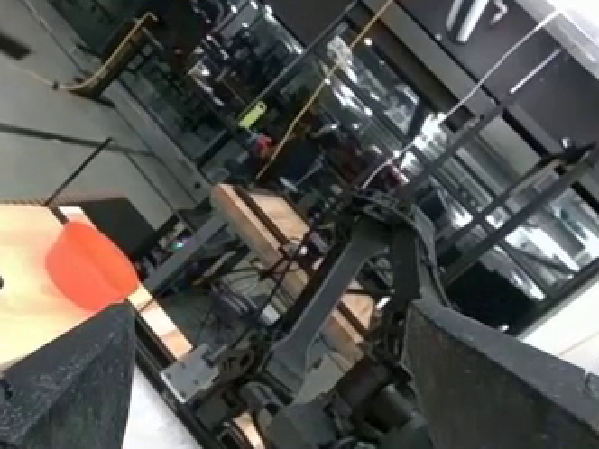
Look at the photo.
the red bowl near [91, 264] observed depth: 64.9 cm.
the surface at [184, 390] depth estimate: 77.2 cm.
which nearer the surface at [343, 334] vs the surface at [210, 83]: The surface at [343, 334].
the surface at [287, 413]/the surface at [201, 448] farther from lens: The surface at [201, 448].
